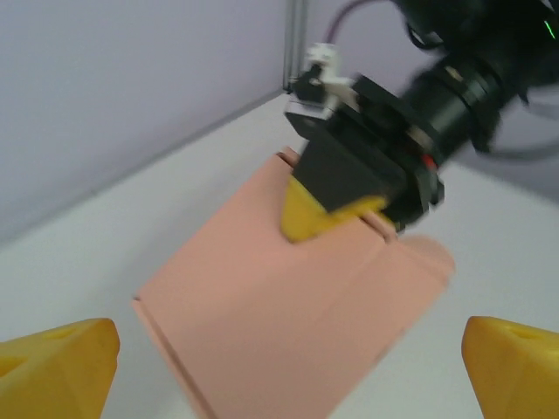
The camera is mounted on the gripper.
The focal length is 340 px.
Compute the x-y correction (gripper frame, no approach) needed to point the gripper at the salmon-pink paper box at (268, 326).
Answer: left by 0.8 centimeters, down by 7.5 centimeters
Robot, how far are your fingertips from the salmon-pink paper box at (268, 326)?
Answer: 10.8 centimeters
